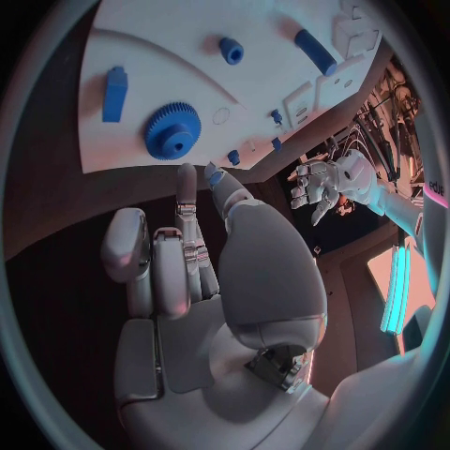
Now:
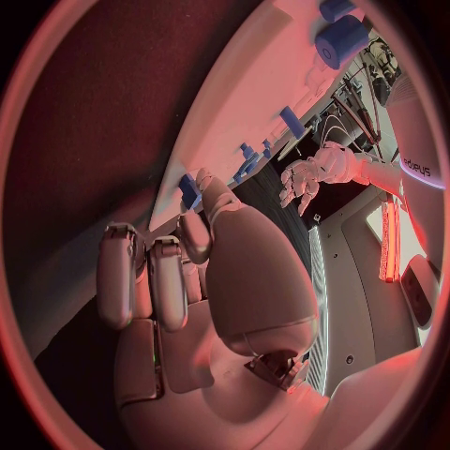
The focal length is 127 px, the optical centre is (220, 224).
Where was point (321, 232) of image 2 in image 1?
[319, 265]
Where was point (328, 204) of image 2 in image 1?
[330, 239]
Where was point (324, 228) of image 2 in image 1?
[323, 263]
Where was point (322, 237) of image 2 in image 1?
[319, 271]
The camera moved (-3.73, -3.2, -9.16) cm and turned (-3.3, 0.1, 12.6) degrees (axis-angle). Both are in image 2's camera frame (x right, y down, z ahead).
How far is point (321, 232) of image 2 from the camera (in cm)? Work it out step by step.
Match in image 1: (319, 265)
Lens distortion: too large to triangulate
Estimated depth ≈ 251.8 cm
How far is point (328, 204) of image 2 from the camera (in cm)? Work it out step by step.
Match in image 1: (330, 239)
Lens distortion: too large to triangulate
Estimated depth ≈ 252.4 cm
